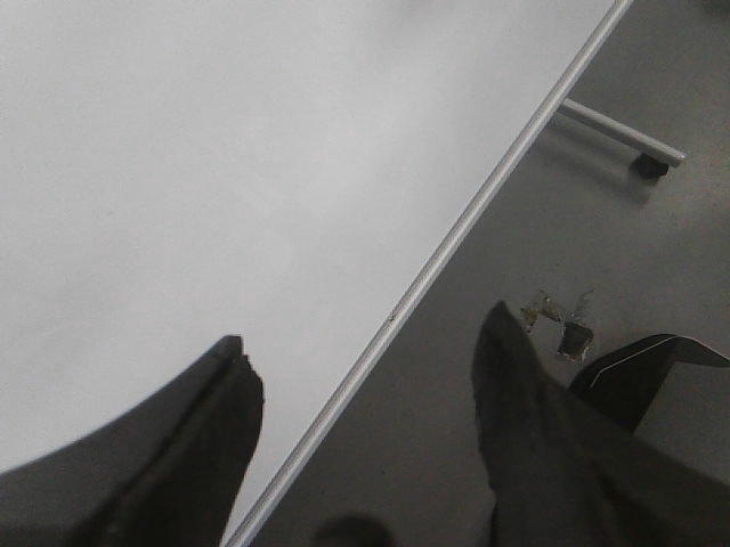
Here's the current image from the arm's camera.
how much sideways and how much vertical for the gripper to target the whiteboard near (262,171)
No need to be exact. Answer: left by 6 centimetres; up by 0 centimetres
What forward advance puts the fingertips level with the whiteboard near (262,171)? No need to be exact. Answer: approximately 23 centimetres
